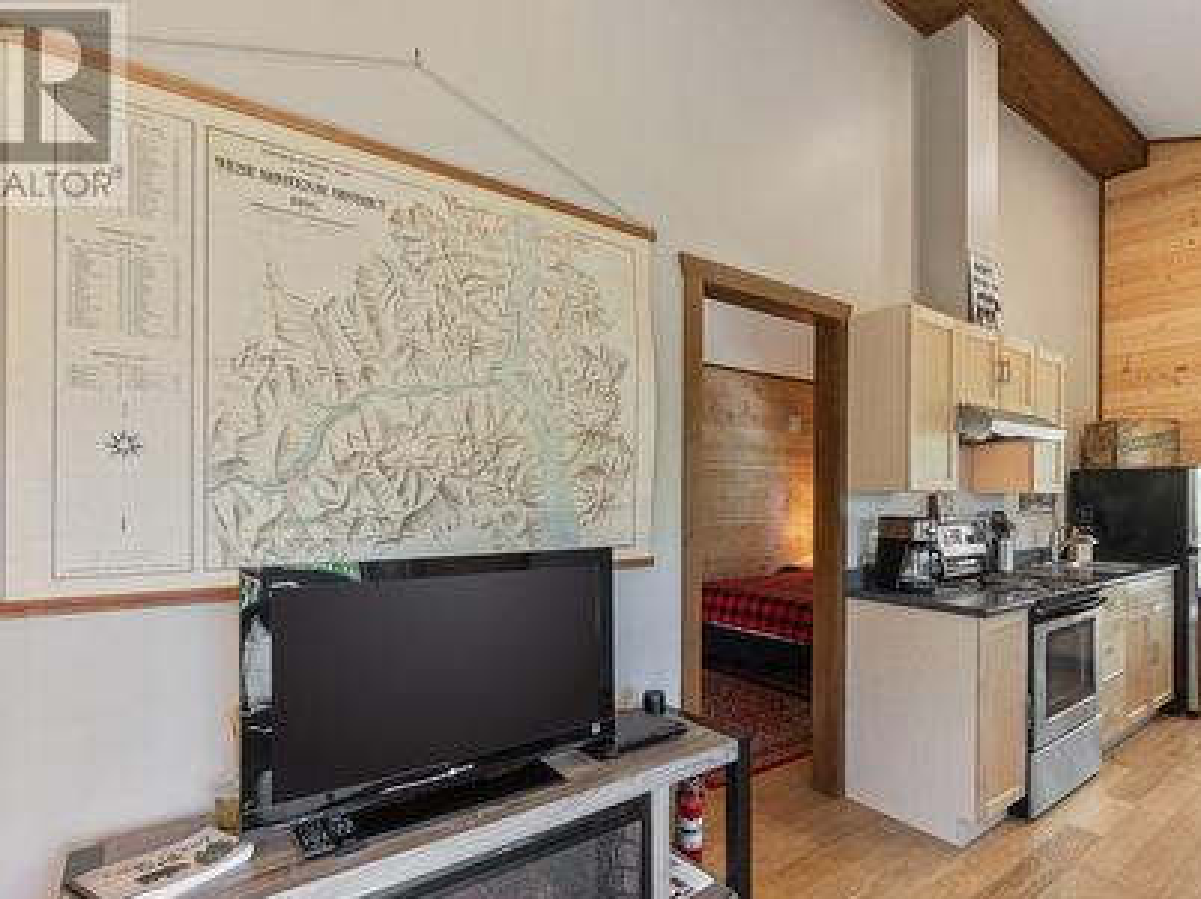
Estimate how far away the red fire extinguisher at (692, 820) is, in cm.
226.6
